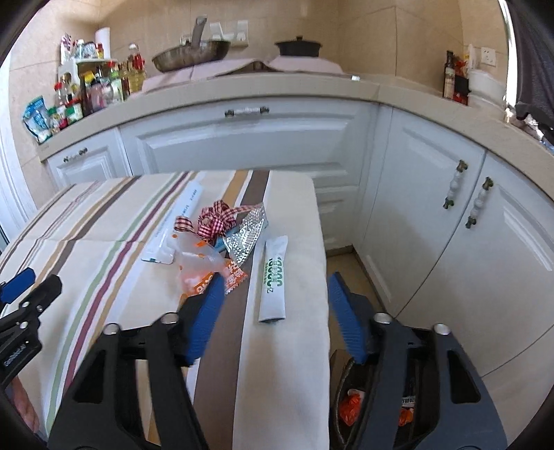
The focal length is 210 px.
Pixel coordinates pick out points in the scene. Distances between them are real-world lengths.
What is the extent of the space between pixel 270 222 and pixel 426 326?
0.568 metres

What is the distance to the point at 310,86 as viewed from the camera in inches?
19.09

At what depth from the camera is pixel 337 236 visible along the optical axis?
2.929 feet

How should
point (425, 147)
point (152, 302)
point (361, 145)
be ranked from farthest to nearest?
point (361, 145)
point (425, 147)
point (152, 302)

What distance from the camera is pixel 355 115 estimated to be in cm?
56.9

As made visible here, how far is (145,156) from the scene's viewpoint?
53.5cm

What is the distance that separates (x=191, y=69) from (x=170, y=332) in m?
0.775

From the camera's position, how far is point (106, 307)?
151mm

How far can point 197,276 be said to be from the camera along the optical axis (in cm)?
16.1

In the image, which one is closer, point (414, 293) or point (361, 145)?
point (414, 293)

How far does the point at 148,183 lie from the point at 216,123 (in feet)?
0.883

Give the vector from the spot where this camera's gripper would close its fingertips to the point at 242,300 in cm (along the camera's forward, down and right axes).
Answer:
(4.2, 2.9, -3.1)

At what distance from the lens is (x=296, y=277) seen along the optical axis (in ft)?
0.627

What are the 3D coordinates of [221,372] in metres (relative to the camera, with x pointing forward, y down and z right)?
(0.121, 0.106, -0.040)

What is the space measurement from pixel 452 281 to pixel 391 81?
2.256 ft

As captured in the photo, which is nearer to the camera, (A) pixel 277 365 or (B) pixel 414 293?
(A) pixel 277 365

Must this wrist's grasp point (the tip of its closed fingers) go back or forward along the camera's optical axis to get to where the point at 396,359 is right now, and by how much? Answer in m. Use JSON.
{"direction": "back", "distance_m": 0.078}

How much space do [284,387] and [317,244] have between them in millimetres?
148

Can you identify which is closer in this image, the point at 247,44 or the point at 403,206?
the point at 403,206

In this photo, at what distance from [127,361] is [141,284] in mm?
150

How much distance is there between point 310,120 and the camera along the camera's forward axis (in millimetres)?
565

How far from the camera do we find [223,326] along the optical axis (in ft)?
0.497

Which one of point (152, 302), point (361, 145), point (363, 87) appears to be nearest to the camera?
point (152, 302)

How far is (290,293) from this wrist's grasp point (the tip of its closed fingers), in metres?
0.055

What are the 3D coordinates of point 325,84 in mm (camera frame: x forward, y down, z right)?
(485, -381, 132)

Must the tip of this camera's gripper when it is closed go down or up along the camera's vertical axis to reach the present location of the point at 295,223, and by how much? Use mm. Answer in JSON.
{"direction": "up", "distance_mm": 36}

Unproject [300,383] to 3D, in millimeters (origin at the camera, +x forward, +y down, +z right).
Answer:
(115, 109, 15)
